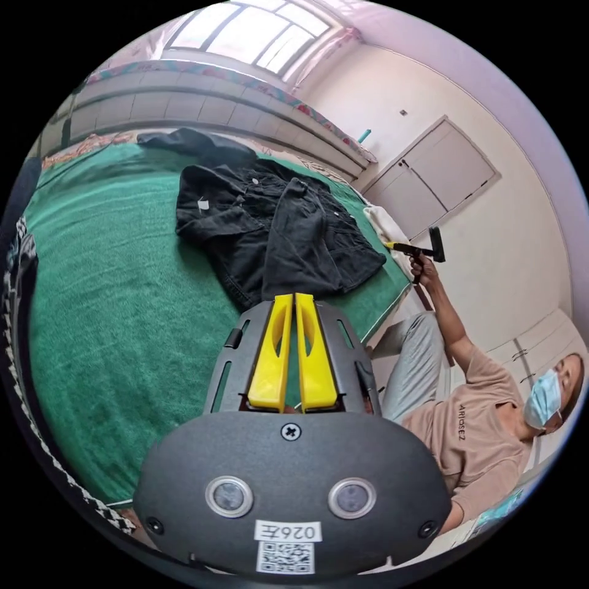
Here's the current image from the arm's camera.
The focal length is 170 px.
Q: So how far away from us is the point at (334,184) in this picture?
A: 79.8 centimeters
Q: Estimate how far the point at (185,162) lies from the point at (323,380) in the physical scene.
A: 54.3 centimeters
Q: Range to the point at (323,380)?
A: 7.0 centimeters
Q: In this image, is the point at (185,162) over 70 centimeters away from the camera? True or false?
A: false
